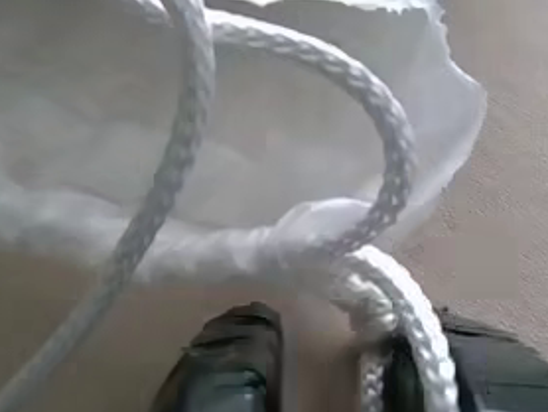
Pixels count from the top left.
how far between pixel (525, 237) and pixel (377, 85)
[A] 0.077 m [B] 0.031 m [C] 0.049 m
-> [C]
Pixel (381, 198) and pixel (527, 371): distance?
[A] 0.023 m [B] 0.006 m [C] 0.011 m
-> [A]
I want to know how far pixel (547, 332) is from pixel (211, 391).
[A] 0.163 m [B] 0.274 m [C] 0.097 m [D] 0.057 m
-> [D]
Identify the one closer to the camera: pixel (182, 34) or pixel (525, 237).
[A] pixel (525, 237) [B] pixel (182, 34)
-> [B]
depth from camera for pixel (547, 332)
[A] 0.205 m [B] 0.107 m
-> [B]
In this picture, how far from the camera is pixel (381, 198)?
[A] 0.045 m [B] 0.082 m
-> [B]
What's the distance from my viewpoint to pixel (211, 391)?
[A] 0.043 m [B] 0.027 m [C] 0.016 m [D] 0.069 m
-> [D]
